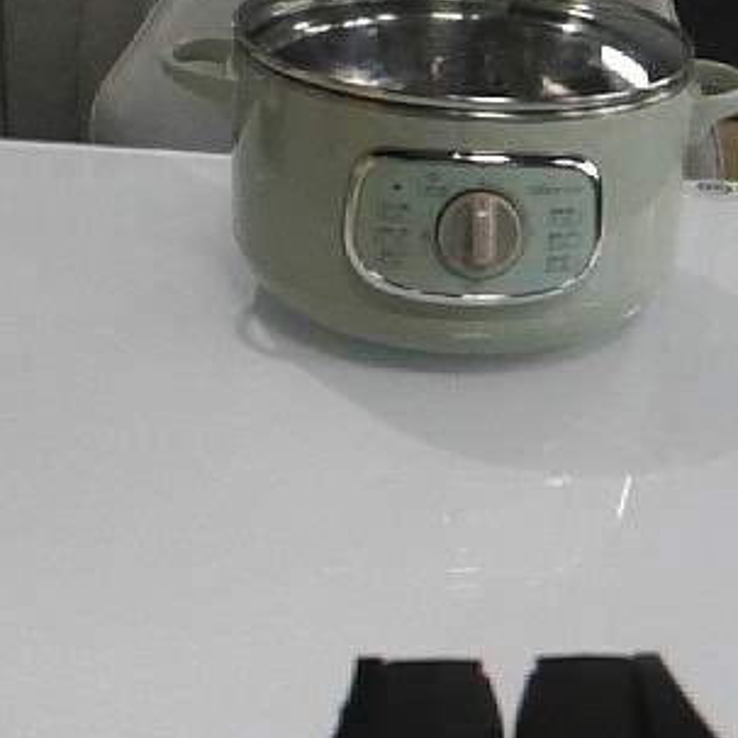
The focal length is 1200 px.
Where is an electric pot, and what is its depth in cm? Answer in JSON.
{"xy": [463, 132], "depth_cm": 53.5}
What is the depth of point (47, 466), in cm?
52.0
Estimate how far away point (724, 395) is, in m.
0.613
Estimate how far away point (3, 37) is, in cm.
143.3
